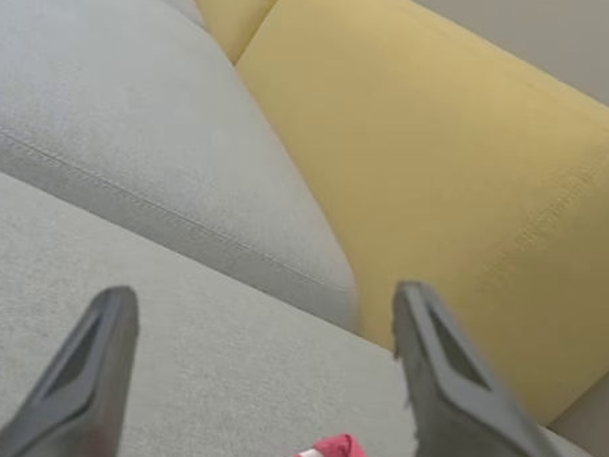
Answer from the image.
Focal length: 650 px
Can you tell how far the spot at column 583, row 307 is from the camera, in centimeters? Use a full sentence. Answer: From the lens, the spot at column 583, row 307 is about 78.2 cm away.
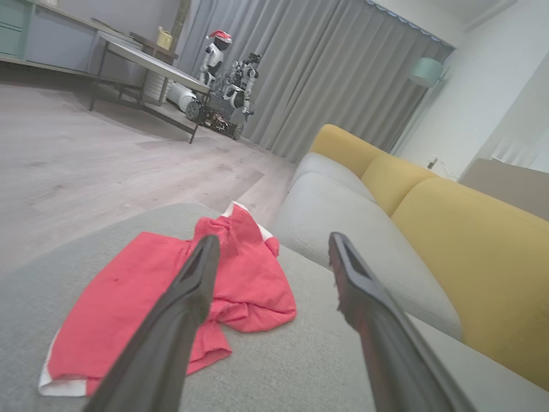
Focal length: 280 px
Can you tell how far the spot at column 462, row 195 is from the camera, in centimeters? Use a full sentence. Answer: From the lens, the spot at column 462, row 195 is about 116.0 cm away.
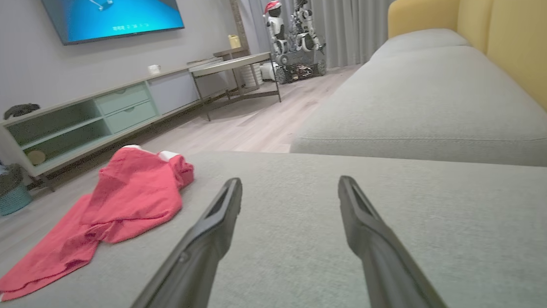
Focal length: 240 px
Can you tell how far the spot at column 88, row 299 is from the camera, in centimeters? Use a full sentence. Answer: From the lens, the spot at column 88, row 299 is about 24.3 cm away.
